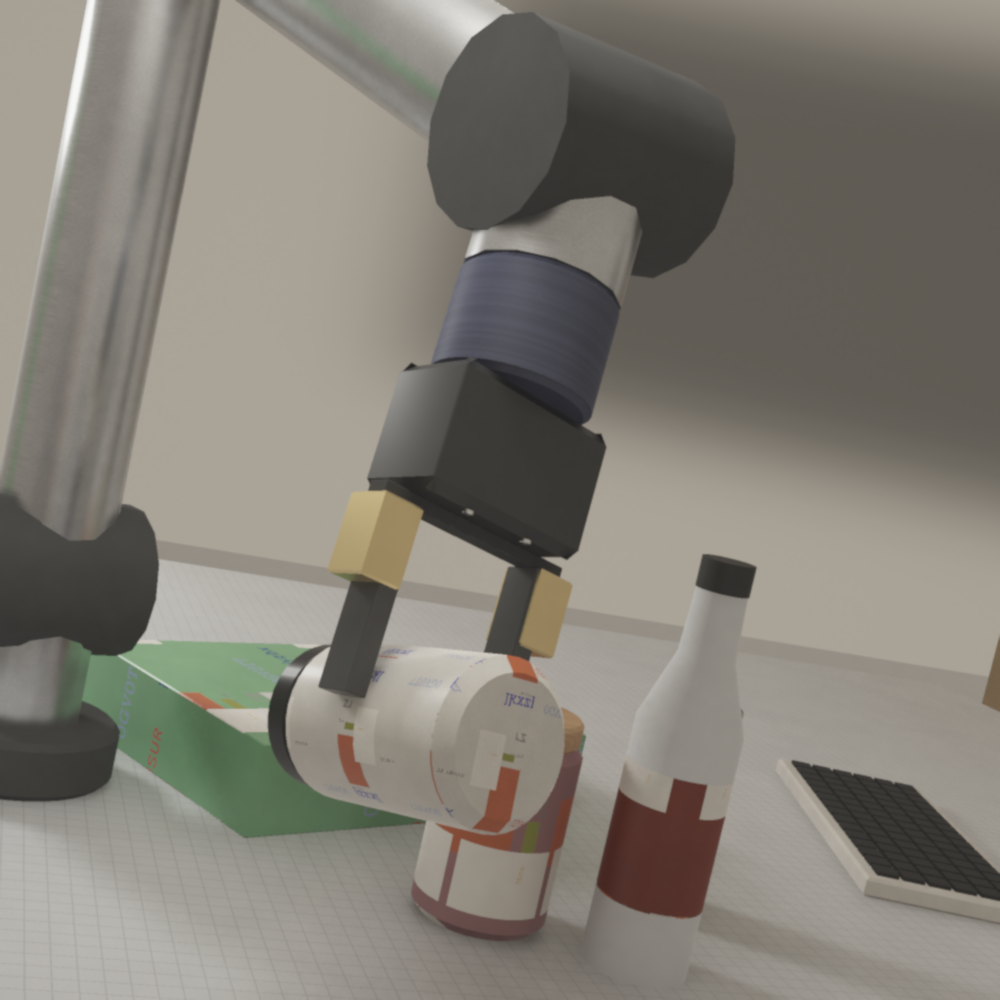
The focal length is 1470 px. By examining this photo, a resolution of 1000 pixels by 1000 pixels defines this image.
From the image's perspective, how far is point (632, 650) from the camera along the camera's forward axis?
69.83 inches

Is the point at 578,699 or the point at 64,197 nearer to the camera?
the point at 64,197

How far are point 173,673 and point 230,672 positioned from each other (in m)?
0.048

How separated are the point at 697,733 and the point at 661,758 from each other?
2.4cm

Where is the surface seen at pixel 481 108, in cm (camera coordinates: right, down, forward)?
(-0.8, -17.1, 64.4)

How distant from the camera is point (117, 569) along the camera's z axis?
876mm

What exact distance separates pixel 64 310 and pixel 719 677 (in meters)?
0.423

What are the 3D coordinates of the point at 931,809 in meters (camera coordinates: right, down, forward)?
(0.365, 0.262, 1.248)

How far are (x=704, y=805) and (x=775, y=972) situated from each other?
5.55 inches

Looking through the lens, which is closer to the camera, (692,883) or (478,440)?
(478,440)

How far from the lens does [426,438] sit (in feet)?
1.950

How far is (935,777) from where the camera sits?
1452mm

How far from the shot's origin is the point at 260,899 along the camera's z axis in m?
0.792

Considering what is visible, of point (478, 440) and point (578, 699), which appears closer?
point (478, 440)

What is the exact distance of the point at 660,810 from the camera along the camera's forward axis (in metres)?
0.781

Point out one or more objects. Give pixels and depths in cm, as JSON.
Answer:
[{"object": "keyboard", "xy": [895, 841], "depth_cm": 112.3}, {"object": "bottle", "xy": [673, 794], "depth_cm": 77.9}]

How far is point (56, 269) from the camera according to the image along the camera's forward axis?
847mm

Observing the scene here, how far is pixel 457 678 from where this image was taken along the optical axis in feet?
1.793
